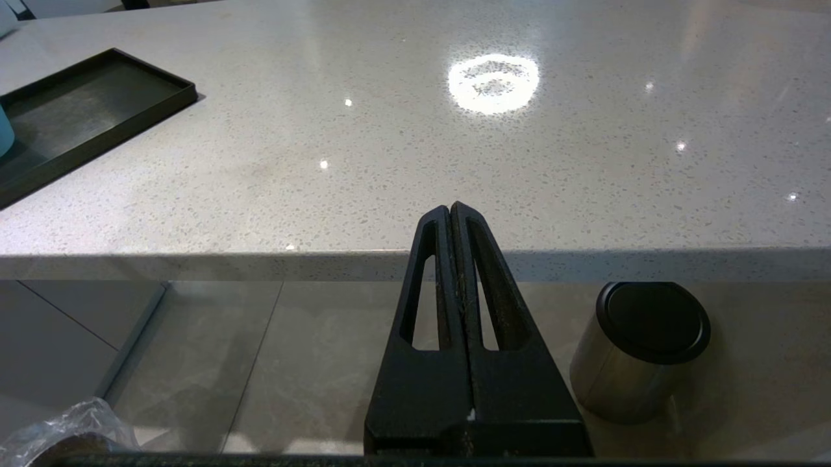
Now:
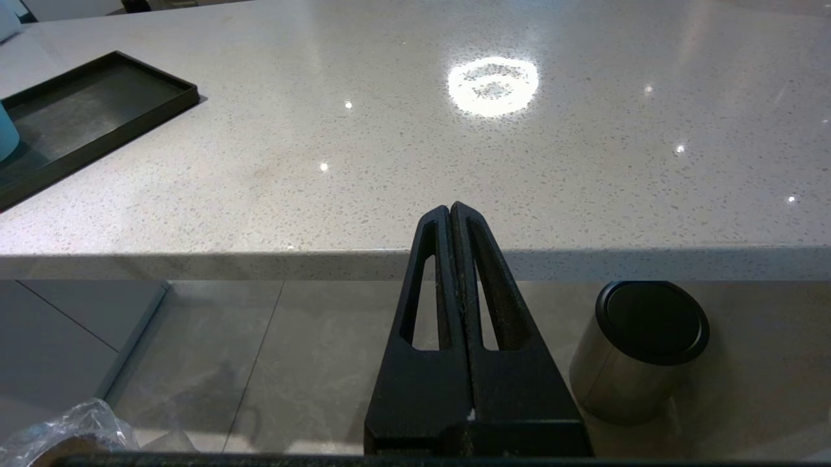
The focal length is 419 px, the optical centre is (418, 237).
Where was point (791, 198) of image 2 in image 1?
[796, 199]
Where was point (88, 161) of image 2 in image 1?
[85, 160]
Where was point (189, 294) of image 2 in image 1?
[189, 292]
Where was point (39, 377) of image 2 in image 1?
[38, 376]
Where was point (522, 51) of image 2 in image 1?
[523, 49]
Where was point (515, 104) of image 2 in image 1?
[516, 102]
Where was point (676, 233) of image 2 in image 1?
[679, 234]
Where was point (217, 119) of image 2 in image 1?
[215, 117]
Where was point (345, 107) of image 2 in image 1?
[344, 106]
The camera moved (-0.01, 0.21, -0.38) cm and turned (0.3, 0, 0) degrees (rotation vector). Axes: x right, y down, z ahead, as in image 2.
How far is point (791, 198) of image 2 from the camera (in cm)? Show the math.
Match in image 1: (796, 199)
Lens distortion: small
With the camera's turn undone = (796, 199) rotated by (-0.3, 0, 0) degrees = (796, 201)
Parallax in x = 796 - 791 = 5 px, too small to triangulate
Estimated depth ~ 30.1 cm
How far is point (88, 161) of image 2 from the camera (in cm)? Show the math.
Match in image 1: (85, 160)
Lens distortion: small
With the camera's turn undone = (85, 160) rotated by (-0.3, 0, 0) degrees = (85, 162)
Parallax in x = 85 - 88 = -3 px, too small to triangulate
Estimated depth ~ 44.6 cm
